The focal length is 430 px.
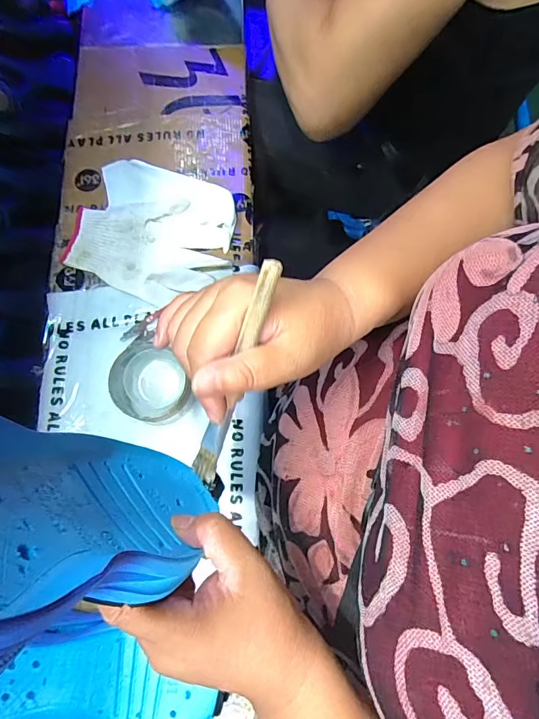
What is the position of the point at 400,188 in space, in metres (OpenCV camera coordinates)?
(0.216, -0.282, 0.703)

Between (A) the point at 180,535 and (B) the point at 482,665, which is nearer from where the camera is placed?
(B) the point at 482,665

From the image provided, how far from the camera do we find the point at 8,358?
541 mm

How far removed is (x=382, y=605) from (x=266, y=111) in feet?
2.26

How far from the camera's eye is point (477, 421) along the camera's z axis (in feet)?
0.63

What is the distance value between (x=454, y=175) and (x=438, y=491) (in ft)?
0.80

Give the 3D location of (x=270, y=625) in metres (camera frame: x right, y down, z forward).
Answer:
(0.001, 0.143, 0.229)

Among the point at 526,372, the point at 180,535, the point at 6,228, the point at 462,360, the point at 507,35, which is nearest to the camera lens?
the point at 526,372

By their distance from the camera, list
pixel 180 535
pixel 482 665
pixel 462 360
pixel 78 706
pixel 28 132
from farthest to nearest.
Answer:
pixel 28 132
pixel 78 706
pixel 180 535
pixel 462 360
pixel 482 665

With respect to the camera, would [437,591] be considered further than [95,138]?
No

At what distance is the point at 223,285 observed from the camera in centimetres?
24.7

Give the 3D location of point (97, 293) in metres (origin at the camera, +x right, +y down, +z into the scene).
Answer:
(-0.209, -0.081, 0.519)

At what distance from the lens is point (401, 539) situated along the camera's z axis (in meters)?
0.20

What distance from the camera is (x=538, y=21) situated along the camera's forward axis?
468 millimetres

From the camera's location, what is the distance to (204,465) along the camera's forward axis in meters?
0.28

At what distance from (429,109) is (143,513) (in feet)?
2.11

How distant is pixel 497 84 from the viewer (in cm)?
56.2

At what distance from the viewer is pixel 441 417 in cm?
21.0

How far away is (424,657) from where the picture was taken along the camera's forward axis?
0.18 metres

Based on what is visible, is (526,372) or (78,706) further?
(78,706)

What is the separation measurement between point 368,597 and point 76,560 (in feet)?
0.45

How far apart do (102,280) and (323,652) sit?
44.9 cm

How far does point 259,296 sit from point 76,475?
132mm
